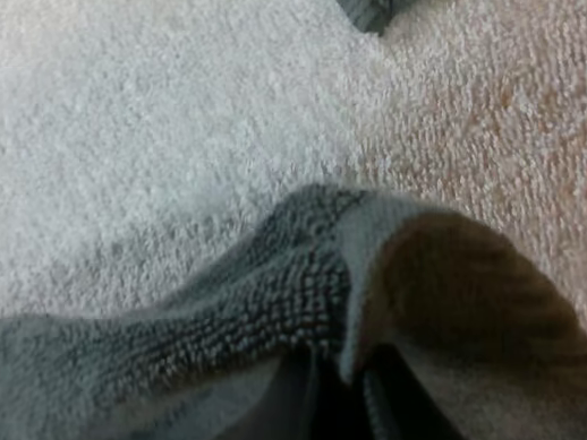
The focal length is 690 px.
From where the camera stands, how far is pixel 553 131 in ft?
0.632

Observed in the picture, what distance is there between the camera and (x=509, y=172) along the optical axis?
7.80 inches

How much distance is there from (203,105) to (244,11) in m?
0.034

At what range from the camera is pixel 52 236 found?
282 millimetres

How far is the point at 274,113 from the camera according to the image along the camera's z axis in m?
0.230

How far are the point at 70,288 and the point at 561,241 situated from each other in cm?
18.7

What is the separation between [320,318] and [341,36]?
122 mm

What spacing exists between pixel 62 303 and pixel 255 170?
10.6 centimetres

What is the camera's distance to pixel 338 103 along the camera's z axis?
21.9 cm

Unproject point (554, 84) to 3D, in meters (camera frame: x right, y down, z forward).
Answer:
(0.072, -0.038, 0.192)

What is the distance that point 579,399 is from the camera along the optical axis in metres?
0.176

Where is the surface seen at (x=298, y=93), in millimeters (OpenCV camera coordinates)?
(2, -41, 225)

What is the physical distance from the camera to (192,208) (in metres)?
0.248

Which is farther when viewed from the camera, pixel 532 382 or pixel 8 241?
pixel 8 241

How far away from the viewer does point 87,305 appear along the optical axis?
0.906 ft

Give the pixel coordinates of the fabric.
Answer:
(368, 308)

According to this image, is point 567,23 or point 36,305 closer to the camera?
point 567,23
